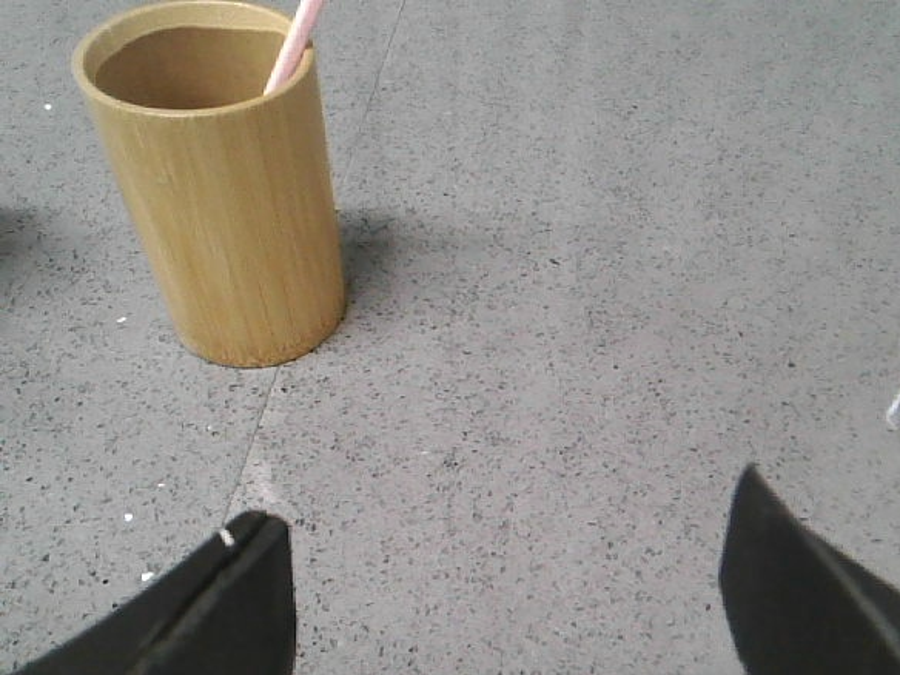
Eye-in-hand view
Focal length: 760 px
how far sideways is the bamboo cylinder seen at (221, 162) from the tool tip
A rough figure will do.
Left: 97 millimetres.
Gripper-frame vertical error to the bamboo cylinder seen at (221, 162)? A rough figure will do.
Up: 39 millimetres.
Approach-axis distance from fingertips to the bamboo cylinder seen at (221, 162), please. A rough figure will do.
173 millimetres.
